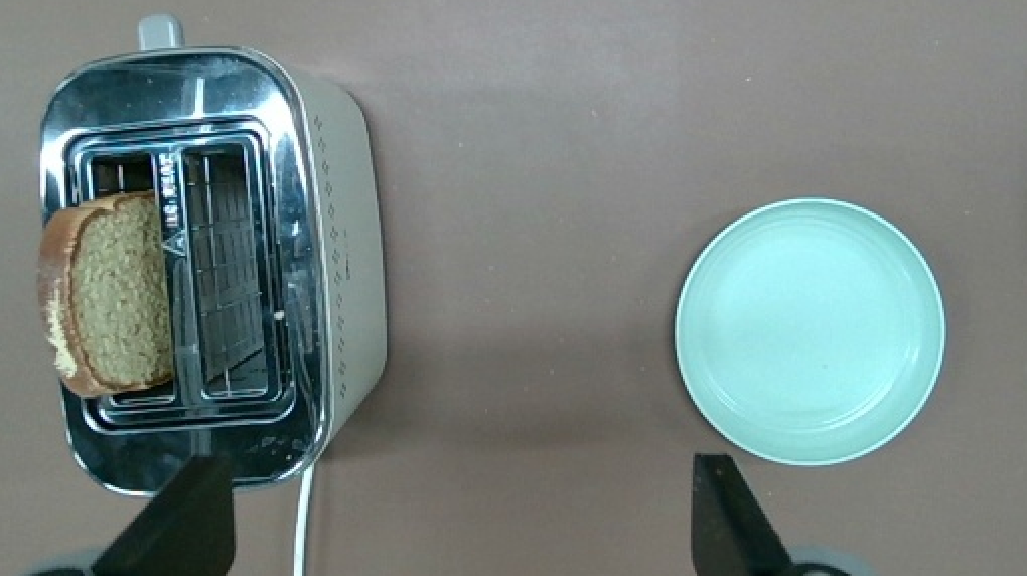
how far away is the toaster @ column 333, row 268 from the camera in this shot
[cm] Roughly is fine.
45 cm
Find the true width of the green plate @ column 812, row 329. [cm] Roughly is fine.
20 cm
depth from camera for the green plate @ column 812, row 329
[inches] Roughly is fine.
23 in
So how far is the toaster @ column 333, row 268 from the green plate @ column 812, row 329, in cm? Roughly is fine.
36 cm
